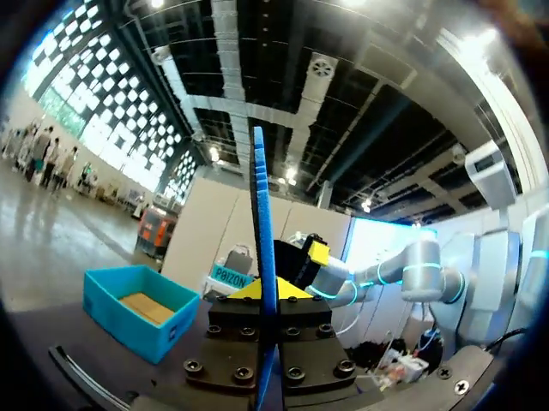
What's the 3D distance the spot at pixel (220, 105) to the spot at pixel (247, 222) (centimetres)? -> I get 611.4 centimetres.
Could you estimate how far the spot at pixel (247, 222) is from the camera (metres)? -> It's 2.484 metres away.
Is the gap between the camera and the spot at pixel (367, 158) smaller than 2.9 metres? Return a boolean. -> false
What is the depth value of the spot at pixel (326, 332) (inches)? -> That's 2.6 inches.
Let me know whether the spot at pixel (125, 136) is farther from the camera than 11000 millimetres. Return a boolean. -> false
